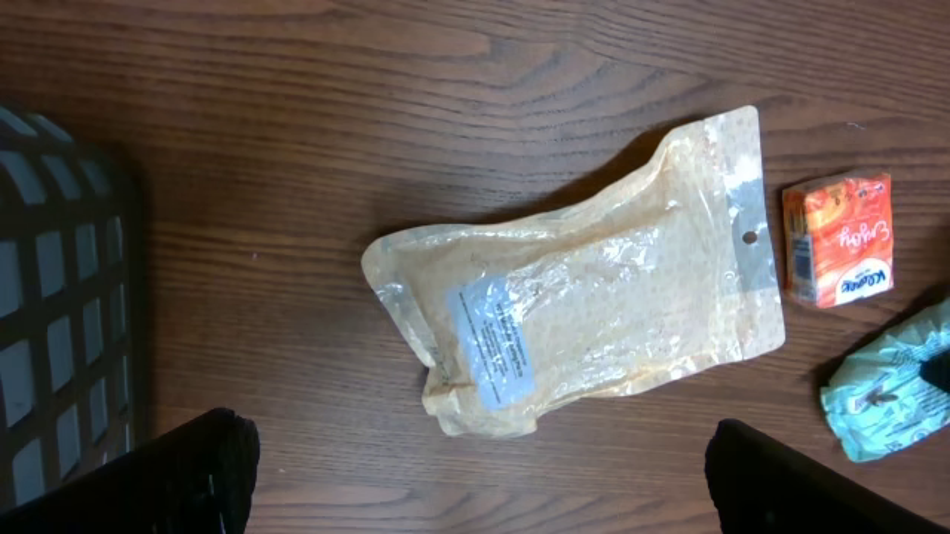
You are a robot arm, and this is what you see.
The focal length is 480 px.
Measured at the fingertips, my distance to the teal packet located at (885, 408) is 36.3 cm.
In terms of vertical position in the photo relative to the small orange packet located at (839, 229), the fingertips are further down.
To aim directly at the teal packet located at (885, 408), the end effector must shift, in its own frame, down.
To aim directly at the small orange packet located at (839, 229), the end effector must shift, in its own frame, down.
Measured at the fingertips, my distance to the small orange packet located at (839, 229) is 29.0 cm.
